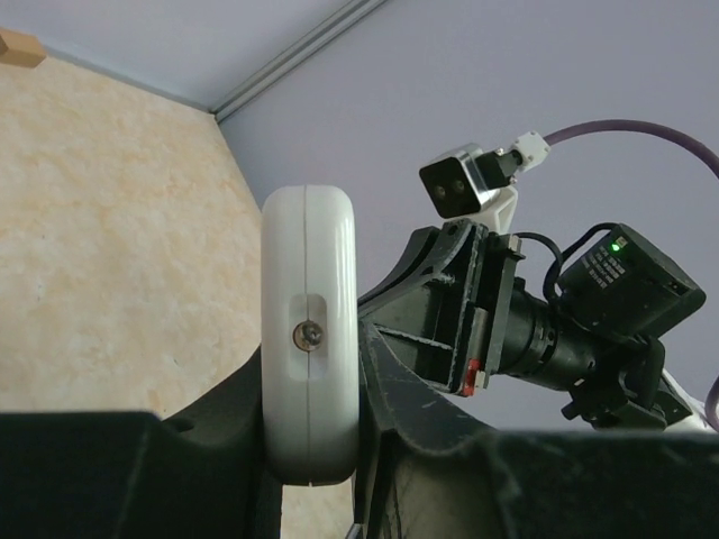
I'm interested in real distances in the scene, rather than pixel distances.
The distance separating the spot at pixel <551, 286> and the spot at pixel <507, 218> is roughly 6.2 cm.
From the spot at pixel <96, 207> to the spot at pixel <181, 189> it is 17.8 cm.
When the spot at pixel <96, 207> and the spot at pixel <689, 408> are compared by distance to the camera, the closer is the spot at pixel <689, 408>.
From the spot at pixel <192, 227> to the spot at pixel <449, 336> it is 48.8 cm.
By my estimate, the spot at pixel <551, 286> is 34.3 cm from the camera.
